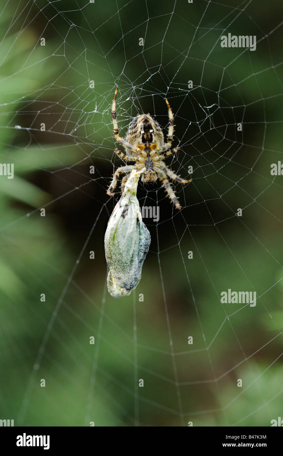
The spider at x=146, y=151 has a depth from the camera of 95 millimeters.
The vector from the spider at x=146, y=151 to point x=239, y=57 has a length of 31 millimeters.
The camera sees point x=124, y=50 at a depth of 96 millimeters.
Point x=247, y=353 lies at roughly 101 millimeters from the camera.
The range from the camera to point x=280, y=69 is 98 millimeters.
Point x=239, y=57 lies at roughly 97 millimeters from the camera.
